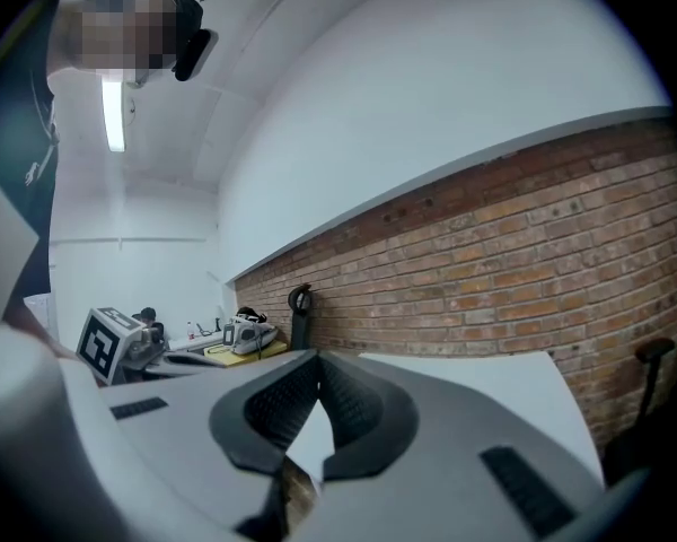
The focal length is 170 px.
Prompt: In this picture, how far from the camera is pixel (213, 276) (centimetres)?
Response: approximately 193.2 centimetres

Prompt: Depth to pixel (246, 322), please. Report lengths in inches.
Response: approximately 40.2 inches

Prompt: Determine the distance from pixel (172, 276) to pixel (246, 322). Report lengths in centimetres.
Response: approximately 149.5 centimetres

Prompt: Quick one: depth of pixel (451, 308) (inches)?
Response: approximately 22.0 inches

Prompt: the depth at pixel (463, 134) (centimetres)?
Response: approximately 37.9 centimetres

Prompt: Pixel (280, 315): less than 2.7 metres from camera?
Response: yes

